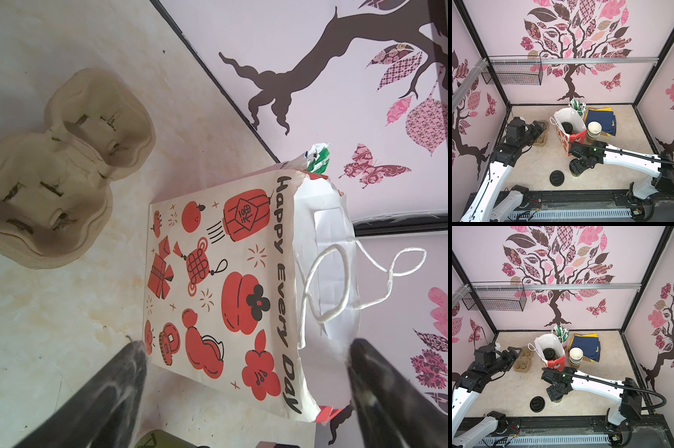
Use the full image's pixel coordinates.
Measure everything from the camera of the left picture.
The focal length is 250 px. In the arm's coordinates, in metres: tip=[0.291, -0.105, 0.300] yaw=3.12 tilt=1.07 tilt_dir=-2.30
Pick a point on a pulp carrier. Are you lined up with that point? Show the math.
Pulp carrier: pixel (49, 174)
Going straight down, the gripper lands at: (40, 312)
Offset right in the image ≈ -0.024 m (measured parallel to the ground, though from here the point appears right of the landing spot)
Offset up in the image ≈ 0.131 m
Image right, in the arm's axes = (cos(yaw), sin(yaw)) = (cos(3.12), sin(3.12)) = (-1.000, 0.022)
Image up, in the arm's axes = (-sin(yaw), cos(yaw)) = (-0.022, -1.000)
Move = offset right * image right + offset up * image up = -0.024 * (-1.000, 0.022) + 0.131 * (-0.022, -1.000) = (0.021, -0.132) m
Goal = tip + move = (0.291, -0.105) + (0.021, -0.132) = (0.312, -0.237) m
Length of the move = sqrt(0.021^2 + (-0.132)^2) = 0.134 m
Lined up (within 0.02 m)? 0.134 >= 0.02, so no
